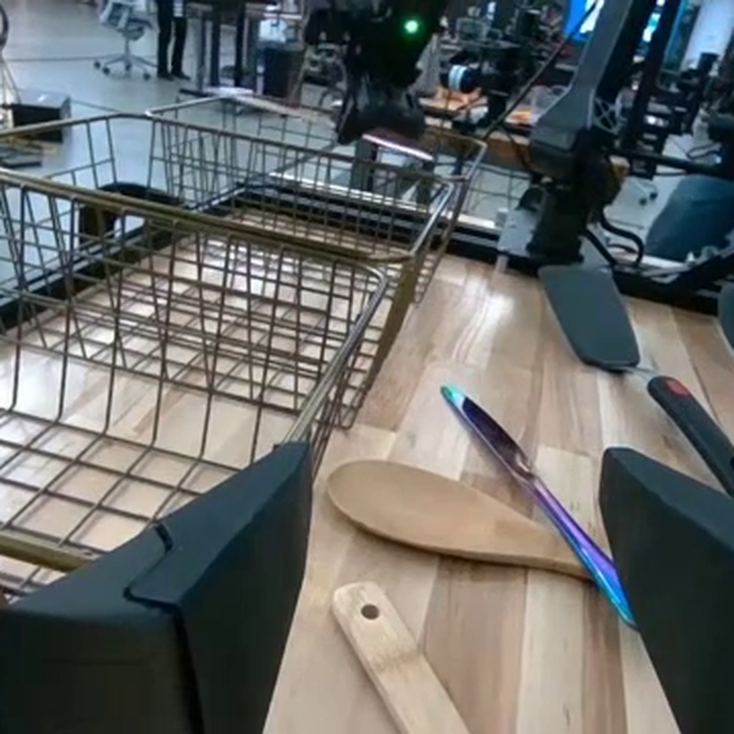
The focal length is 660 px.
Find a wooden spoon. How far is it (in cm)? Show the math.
Location: (410, 506)
Edges: (326, 481), (571, 553)
Size in pixels = sqrt((571 - 326)**2 + (553 - 481)**2) = 255 px
Actual size ~ 13.6 cm
Depth = focal length * actual size / size in pixels = 660 * 13.6 / 255 = 35.2 cm
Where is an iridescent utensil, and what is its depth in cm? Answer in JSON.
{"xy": [488, 429], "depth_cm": 43.5}
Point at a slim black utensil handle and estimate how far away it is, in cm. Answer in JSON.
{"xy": [669, 394], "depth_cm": 48.0}
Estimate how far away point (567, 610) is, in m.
0.320
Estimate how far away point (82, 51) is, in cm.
412.5
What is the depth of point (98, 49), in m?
4.161
